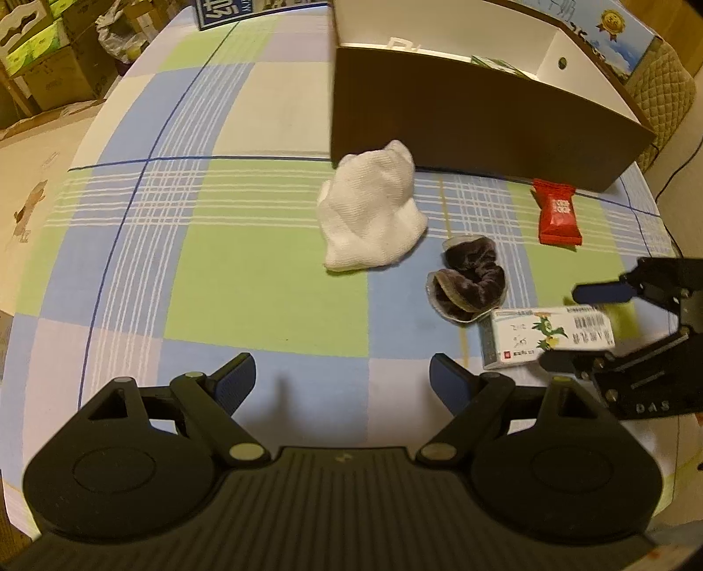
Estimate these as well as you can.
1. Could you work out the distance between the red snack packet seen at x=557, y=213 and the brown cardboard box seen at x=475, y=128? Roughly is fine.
approximately 12 cm
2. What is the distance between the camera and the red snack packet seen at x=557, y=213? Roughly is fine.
approximately 26 cm
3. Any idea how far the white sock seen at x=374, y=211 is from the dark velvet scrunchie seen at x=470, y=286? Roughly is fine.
approximately 8 cm
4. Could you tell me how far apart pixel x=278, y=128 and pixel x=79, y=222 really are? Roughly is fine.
approximately 22 cm
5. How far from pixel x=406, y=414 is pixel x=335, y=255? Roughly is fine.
approximately 12 cm
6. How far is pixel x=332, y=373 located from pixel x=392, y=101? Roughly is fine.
approximately 20 cm
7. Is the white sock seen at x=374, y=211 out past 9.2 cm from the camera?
yes
